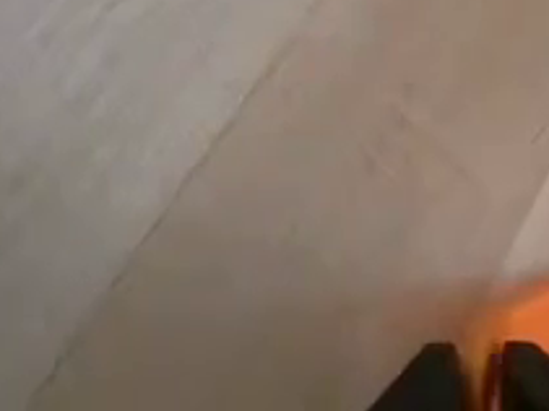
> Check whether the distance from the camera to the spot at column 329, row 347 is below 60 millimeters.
No
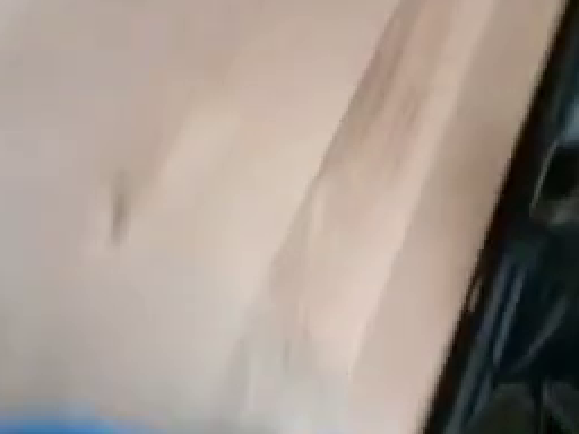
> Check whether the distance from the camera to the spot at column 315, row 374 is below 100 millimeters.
No
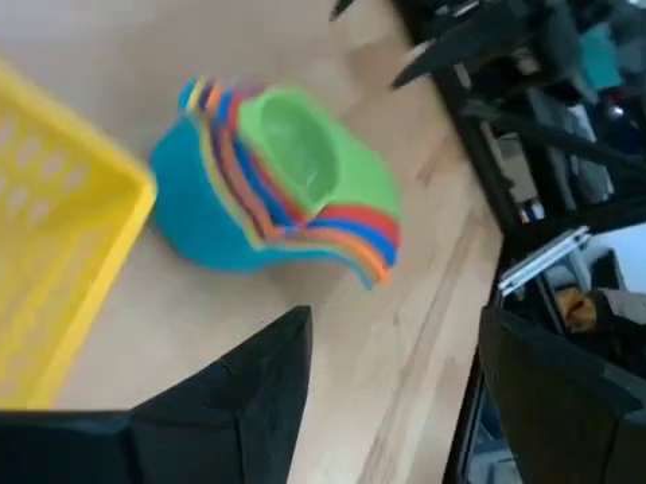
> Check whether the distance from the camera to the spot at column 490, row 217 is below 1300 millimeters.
Yes
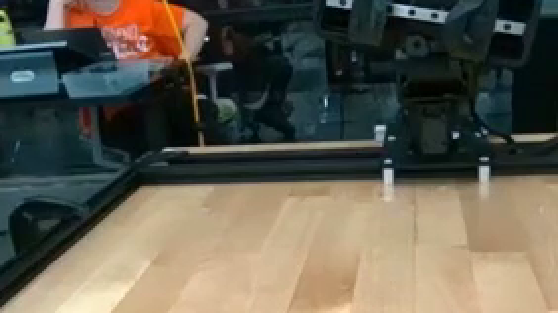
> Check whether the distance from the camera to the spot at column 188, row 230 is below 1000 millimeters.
Yes
